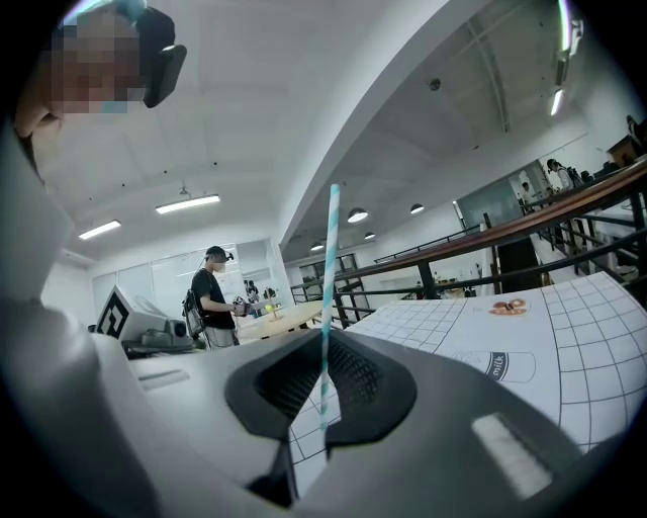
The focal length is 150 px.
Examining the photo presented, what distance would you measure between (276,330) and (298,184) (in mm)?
1875

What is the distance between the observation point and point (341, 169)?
3464 mm

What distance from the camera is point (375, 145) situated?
2.968 m

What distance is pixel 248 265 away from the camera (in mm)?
3662

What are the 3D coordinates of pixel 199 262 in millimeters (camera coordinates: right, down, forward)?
(-2840, 158, 2873)

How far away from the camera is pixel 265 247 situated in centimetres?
391.4

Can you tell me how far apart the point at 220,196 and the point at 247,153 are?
128.0 cm

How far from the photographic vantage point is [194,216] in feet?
9.520

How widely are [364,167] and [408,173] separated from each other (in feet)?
6.424

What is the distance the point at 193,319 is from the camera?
1.007 m

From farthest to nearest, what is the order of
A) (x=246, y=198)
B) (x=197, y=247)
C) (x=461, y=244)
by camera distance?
(x=246, y=198), (x=197, y=247), (x=461, y=244)

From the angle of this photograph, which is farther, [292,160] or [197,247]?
[197,247]

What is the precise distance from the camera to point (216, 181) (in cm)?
266.3

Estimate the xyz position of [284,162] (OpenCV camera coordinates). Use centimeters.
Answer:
(-72.6, -164.3, 240.6)

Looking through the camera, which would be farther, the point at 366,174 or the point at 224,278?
the point at 366,174

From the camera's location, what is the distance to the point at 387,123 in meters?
2.439

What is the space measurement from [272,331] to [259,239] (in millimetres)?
2912

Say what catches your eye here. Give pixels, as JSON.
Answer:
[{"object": "blue-and-white striped straw", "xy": [328, 305]}]
